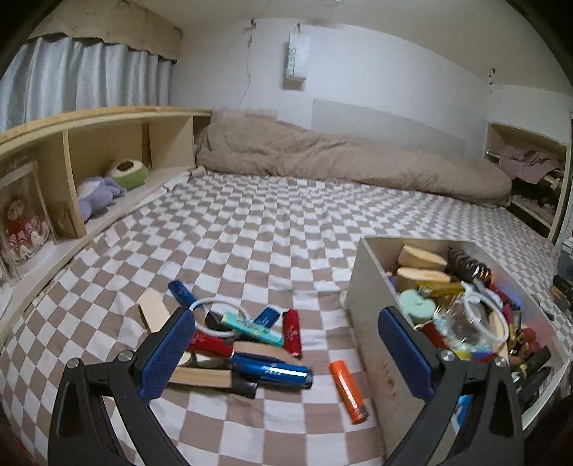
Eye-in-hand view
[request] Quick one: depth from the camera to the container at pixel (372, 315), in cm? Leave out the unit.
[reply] 23.1
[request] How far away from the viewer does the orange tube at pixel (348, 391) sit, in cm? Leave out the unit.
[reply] 19.5
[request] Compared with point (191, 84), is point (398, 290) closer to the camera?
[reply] yes
